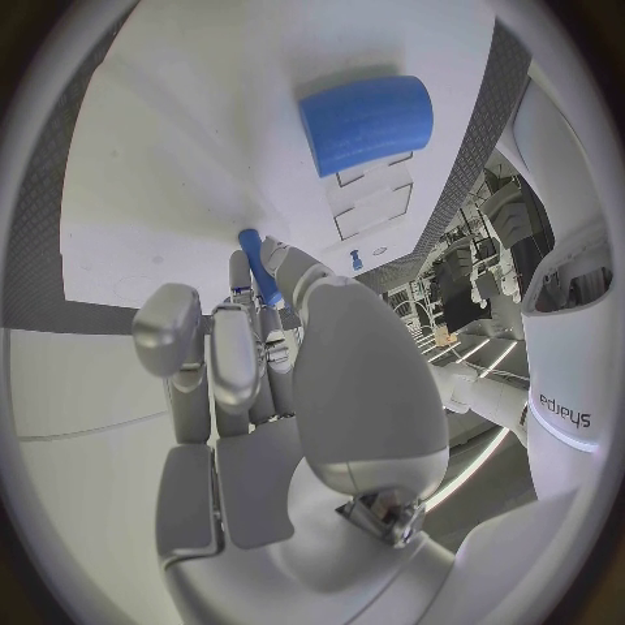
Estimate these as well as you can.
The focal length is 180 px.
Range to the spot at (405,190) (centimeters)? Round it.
~11 centimetres

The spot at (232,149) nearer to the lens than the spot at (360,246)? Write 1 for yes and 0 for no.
1

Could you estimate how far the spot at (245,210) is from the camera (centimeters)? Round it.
~12 centimetres

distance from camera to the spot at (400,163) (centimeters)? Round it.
~9 centimetres

